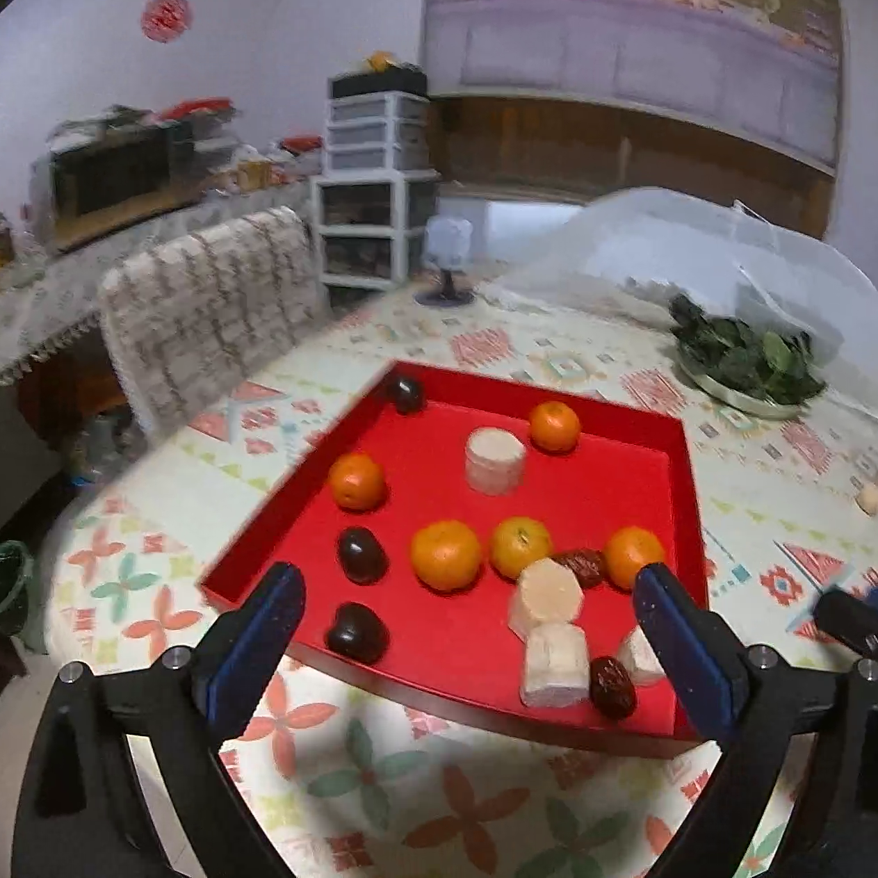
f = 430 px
- Is the orange near (x=444, y=550) narrow enough to fit in a gripper that opens to 2.8 inches?
- Yes.
- camera frame: the location of the dark fruit near (x=363, y=559) relative to the red tray near (x=452, y=662), as left/right, up/down, forward/back distances? Use inches.
- Left 1.7 inches, up 1.7 inches, forward 0.8 inches.
- So if the orange near (x=444, y=550) were to go to where the dark fruit near (x=363, y=559) is, what's that move in the camera's left/right, up/down and forward/back? Use inches.
- Left 1.6 inches, down 0.3 inches, forward 0.2 inches.
